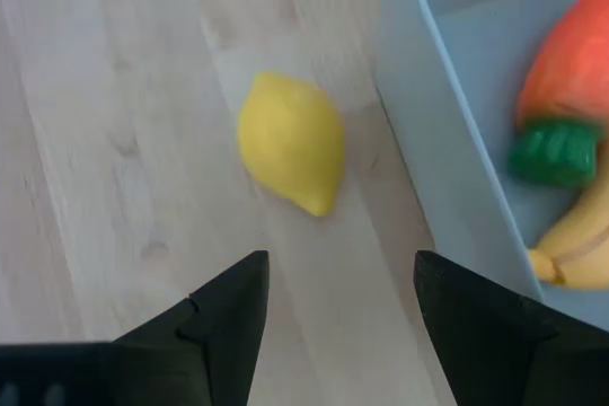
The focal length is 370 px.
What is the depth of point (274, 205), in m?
0.171
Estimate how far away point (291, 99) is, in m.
0.136
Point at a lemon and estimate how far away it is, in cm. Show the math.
Position in the image: (292, 143)
Edges: (275, 193), (311, 84)
Apparent size = √((311 − 275)² + (193 − 84)²) = 115 px
Physical size ≈ 4.5 cm
Depth = focal length × physical size / apparent size = 370 × 4.5 / 115 = 14.5 cm
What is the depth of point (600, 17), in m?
0.143
